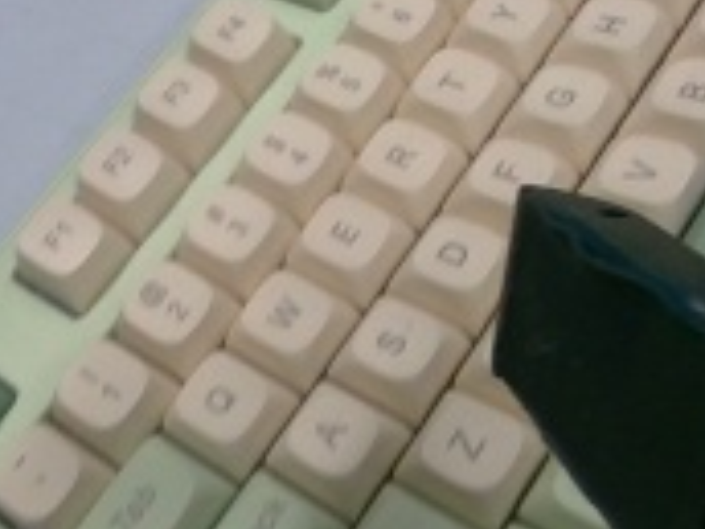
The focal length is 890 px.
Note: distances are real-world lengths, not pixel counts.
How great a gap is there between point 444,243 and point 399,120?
0.093ft

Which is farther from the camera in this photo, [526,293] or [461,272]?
[461,272]

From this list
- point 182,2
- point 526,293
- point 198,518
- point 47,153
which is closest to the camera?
point 526,293

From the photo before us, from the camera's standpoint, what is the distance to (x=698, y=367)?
0.083m

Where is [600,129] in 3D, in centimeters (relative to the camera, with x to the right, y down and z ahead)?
(4.2, -2.4, 17.0)

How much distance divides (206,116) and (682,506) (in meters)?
0.119

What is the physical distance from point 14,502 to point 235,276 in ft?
0.180

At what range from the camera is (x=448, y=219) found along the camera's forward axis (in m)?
0.161

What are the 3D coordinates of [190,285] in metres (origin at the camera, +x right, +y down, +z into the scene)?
(-0.029, 0.004, 0.157)

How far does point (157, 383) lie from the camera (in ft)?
0.492

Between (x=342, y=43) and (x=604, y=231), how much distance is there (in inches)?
3.97

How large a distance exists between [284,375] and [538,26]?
0.277ft

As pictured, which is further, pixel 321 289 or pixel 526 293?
pixel 321 289

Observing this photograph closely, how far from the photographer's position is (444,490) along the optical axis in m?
0.137

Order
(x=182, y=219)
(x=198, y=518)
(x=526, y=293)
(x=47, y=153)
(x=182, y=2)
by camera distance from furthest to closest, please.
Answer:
(x=182, y=2), (x=47, y=153), (x=182, y=219), (x=198, y=518), (x=526, y=293)

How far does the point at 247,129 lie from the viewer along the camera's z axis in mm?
181

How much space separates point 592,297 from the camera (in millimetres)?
97

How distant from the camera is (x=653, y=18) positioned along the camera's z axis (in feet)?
0.582

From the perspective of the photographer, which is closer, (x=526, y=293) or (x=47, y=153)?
(x=526, y=293)

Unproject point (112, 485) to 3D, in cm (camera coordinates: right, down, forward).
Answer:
(-3.9, 3.6, 14.0)

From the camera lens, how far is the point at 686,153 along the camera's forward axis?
0.161 m

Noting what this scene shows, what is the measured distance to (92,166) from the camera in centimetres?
17.0
